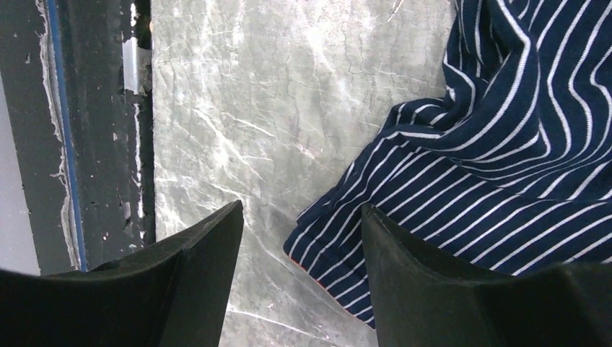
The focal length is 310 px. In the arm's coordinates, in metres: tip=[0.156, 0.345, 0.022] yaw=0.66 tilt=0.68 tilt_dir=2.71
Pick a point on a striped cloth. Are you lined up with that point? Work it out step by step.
Striped cloth: pixel (483, 168)
Going straight down, the gripper lands at: (309, 202)
Gap right in the image ≈ 0.075 m
Gap up in the image ≈ 0.028 m
Image right, in the arm's axes = (cos(yaw), sin(yaw)) = (cos(0.66), sin(0.66)) = (0.790, 0.613)
Image up, in the arm's axes = (-sin(yaw), cos(yaw)) = (-0.613, 0.790)
Move = gap right * image right + gap up * image up = 0.075 * (0.790, 0.613) + 0.028 * (-0.613, 0.790) = (0.042, 0.068) m
Target = tip + move = (0.156, 0.345) + (0.042, 0.068) = (0.198, 0.413) m
Length of the move = sqrt(0.042^2 + 0.068^2) = 0.080 m
Lined up (within 0.02 m)? 0.080 >= 0.02, so no
